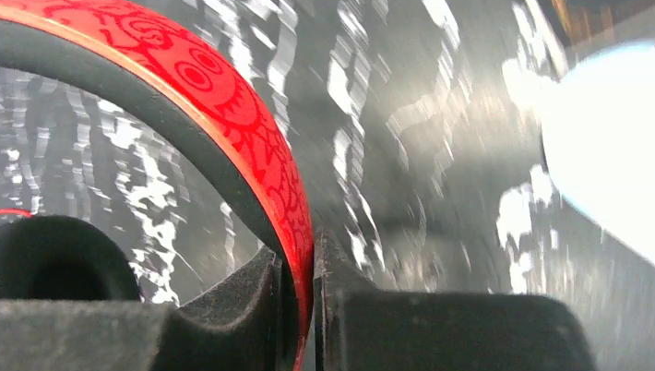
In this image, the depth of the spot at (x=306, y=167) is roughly 26 centimeters.
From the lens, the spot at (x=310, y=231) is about 12 centimeters away.
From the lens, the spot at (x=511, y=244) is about 22 centimeters away.
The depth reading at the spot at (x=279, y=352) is 9 centimeters.
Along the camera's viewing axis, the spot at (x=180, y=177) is 30 centimeters out.
